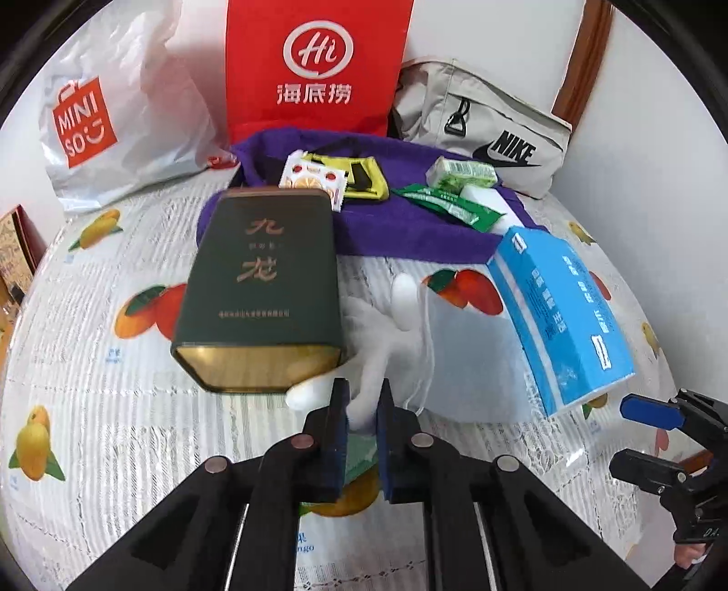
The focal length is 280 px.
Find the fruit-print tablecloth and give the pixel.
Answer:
[114, 409]

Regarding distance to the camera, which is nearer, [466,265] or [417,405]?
[417,405]

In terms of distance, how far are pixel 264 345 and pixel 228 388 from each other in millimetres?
61

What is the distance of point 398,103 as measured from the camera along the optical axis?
1.069 ft

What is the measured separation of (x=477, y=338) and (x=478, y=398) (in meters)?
0.05

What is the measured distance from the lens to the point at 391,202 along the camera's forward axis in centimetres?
27.8

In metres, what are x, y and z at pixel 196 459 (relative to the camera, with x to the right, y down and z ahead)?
(-0.092, 0.081, 0.123)

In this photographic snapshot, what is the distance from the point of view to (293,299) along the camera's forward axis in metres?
0.12

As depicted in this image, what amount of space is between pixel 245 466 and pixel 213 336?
0.06 metres

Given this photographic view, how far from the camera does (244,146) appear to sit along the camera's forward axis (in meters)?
0.25

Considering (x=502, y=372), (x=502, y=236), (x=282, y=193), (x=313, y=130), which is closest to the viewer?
(x=282, y=193)

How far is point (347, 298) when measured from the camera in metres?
0.17

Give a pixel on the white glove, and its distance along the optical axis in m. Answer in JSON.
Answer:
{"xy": [387, 328], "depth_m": 0.158}

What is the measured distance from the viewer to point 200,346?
10.3 cm

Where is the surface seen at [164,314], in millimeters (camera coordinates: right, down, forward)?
(-143, -1, 170)

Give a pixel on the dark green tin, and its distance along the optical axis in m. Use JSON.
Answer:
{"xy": [260, 291], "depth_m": 0.119}

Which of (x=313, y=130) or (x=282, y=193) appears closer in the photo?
(x=282, y=193)

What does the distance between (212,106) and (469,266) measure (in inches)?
15.20

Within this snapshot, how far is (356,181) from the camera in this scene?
0.27 meters

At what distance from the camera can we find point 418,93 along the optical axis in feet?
1.02
